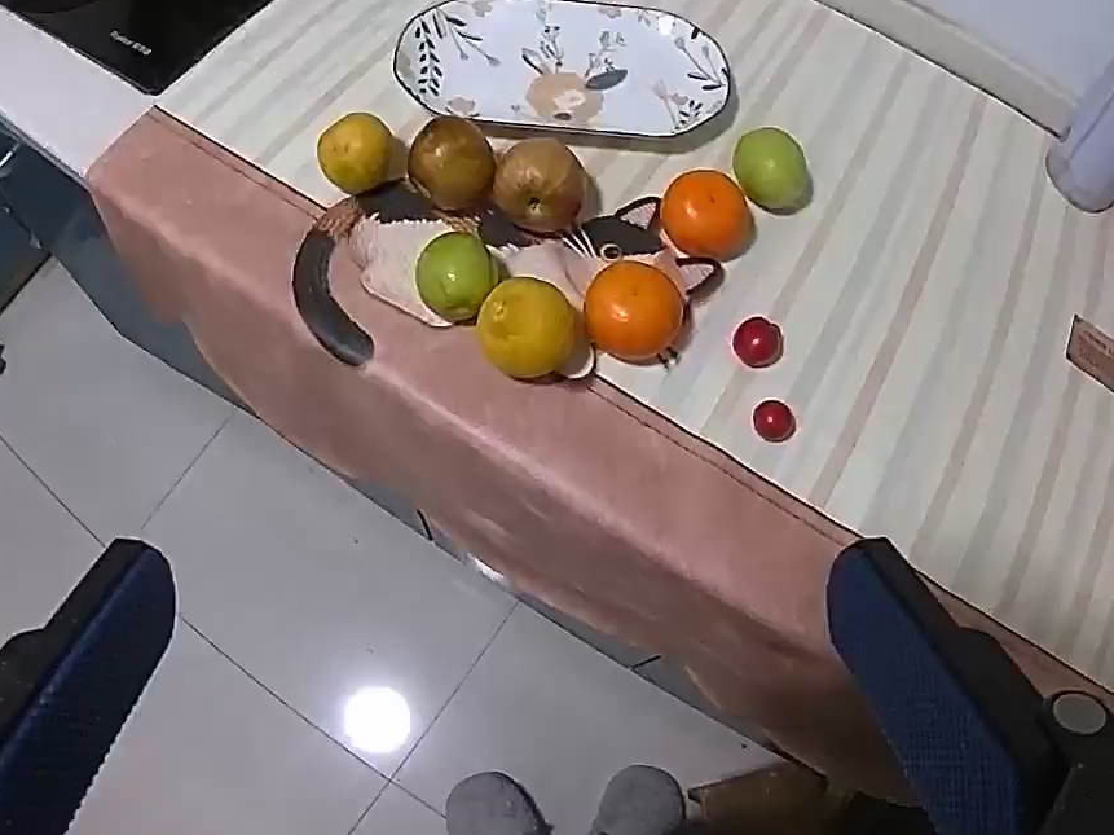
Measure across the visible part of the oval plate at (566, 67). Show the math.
True span ≈ 28.7 cm
Edges: (393, 53), (735, 83)
Span in pixels = √((735 − 393)² + (83 − 53)²) = 343 px
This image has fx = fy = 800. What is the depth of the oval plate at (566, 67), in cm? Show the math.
Distance from the camera = focal length × true span ÷ span in pixels = 800 × 28.7 ÷ 343 = 66.9 cm
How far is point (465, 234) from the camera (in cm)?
52.8
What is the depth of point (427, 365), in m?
0.531
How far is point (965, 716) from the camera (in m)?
0.071
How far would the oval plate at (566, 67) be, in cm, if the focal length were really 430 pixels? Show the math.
Distance from the camera = focal length × true span ÷ span in pixels = 430 × 28.7 ÷ 343 = 36.0 cm
